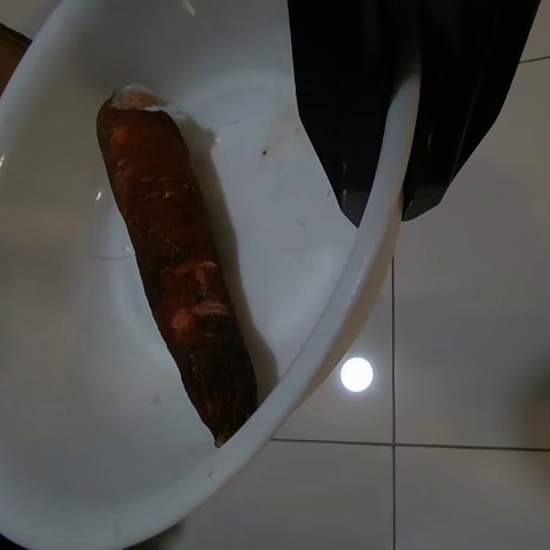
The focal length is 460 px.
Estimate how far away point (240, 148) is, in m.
0.145
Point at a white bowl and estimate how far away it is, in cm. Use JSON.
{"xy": [95, 455], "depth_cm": 12.8}
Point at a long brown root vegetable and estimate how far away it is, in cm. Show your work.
Pixel: (156, 191)
Edge pixels: (141, 276), (217, 253)
Span in pixels = √((217 - 141)² + (276 - 253)²) = 79 px
Real span ≈ 2.3 cm
Distance from the camera = focal length × real span / span in pixels = 460 × 2.3 / 79 = 13.4 cm
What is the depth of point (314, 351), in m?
0.073
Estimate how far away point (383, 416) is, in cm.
60.5
